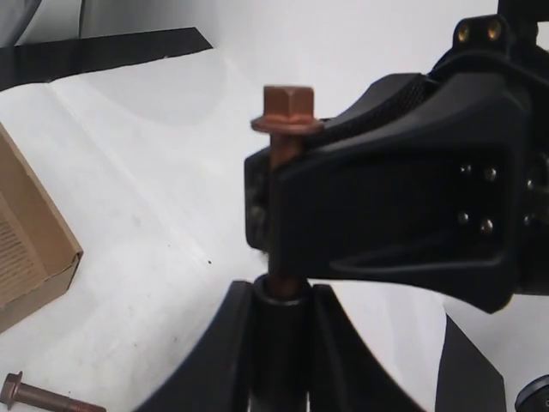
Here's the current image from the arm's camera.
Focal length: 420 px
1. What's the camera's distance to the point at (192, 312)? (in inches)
13.6 in
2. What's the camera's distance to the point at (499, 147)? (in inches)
3.6 in
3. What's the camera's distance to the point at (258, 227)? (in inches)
3.8 in
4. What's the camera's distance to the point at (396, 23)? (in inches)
18.4 in
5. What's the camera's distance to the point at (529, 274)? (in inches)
3.9 in
